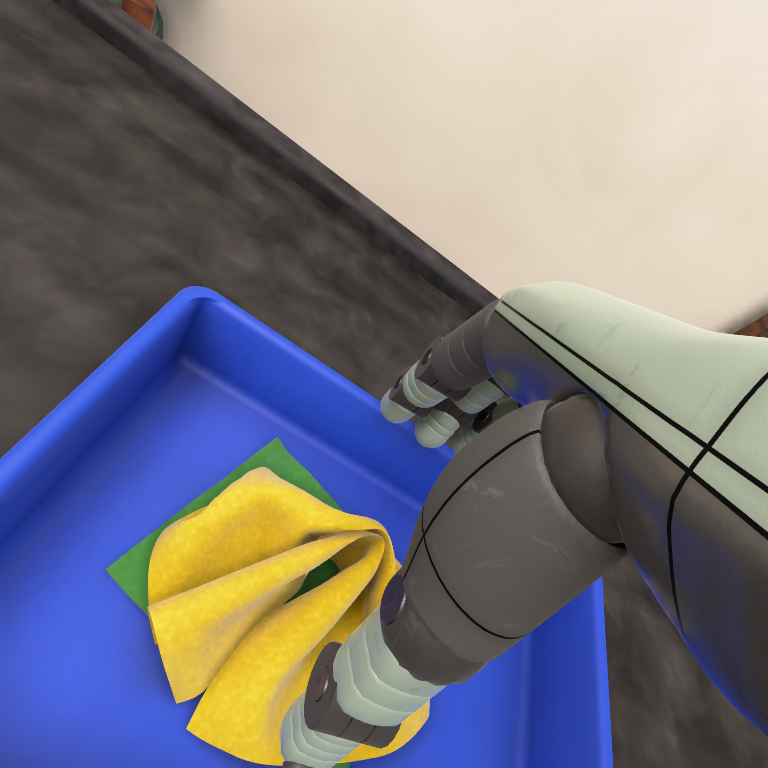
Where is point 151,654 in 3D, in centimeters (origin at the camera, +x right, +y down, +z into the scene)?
(-9.8, 11.4, 20.7)

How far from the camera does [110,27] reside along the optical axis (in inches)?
16.34

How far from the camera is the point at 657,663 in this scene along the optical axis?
0.378 meters

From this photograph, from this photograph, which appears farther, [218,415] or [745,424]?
[218,415]

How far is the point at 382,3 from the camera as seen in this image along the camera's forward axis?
959 mm

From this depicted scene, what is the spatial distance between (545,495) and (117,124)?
43.0 centimetres

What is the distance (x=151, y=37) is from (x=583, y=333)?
19.69 inches

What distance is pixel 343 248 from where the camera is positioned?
0.448 m

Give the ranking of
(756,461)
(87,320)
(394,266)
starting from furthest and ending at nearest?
(394,266) > (87,320) > (756,461)

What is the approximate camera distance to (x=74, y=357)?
263mm

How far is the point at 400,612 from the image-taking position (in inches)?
4.36

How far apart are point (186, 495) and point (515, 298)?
19.4 centimetres

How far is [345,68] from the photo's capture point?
1.051 m

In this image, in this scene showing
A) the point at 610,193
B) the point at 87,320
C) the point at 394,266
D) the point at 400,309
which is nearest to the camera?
the point at 87,320

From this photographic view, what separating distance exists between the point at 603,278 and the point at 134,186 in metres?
1.122

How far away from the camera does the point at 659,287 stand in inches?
46.59

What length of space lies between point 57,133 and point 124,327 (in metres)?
0.166

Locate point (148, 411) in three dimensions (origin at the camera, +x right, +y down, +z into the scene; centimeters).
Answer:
(-12.6, 1.5, 26.2)

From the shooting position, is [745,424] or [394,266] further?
[394,266]

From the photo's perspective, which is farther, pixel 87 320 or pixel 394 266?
pixel 394 266

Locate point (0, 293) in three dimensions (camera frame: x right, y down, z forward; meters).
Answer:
(-0.203, -0.048, 0.260)

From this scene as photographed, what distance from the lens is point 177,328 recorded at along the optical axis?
24.9 cm

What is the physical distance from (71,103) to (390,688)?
1.435 ft
